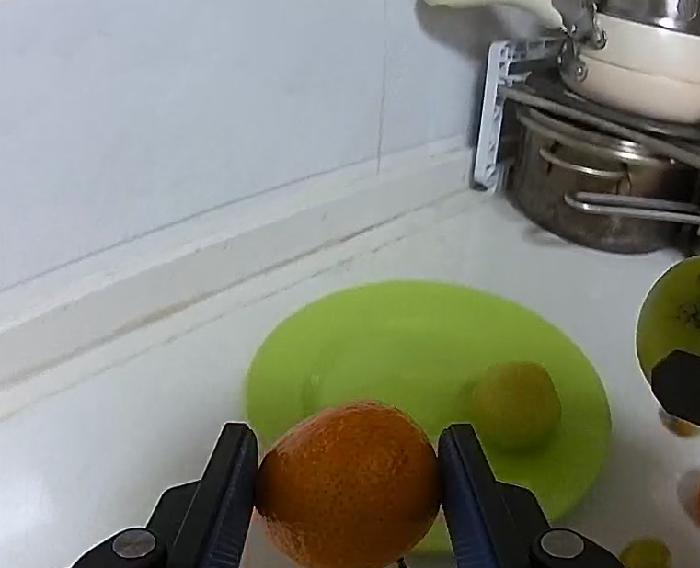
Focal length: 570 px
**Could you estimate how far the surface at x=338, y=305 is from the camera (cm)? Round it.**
40

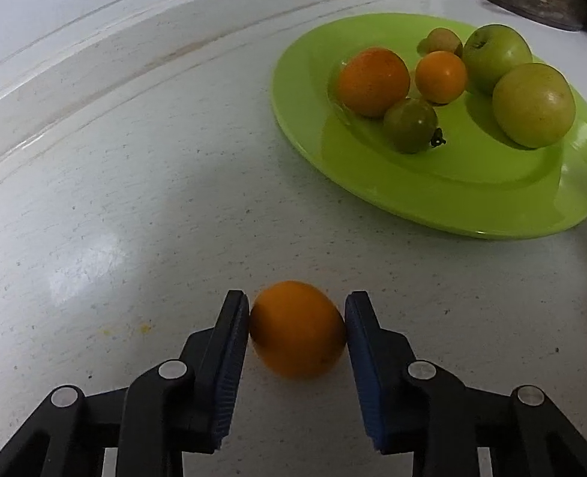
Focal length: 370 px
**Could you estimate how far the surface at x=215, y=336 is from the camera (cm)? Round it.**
9

